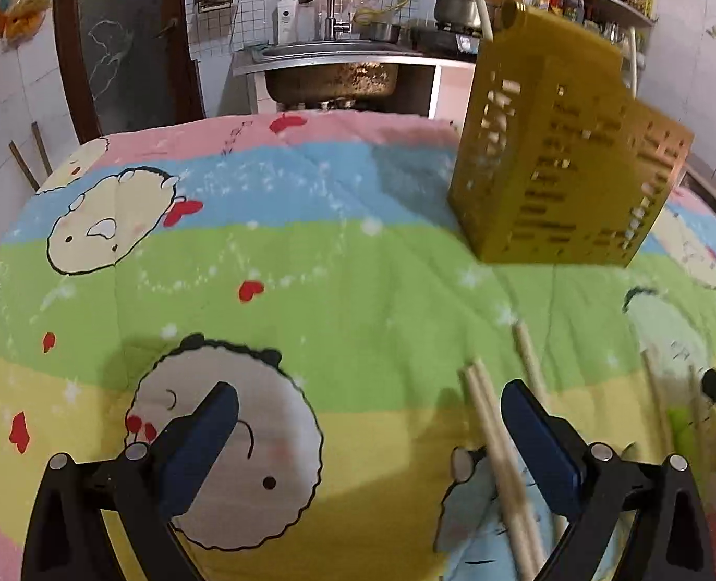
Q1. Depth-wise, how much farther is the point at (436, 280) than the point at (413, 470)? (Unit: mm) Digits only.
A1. 62

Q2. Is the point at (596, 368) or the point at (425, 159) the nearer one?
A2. point at (596, 368)

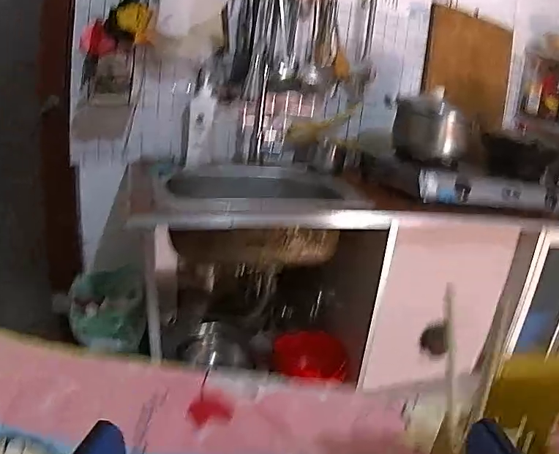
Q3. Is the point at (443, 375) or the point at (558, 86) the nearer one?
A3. point at (443, 375)

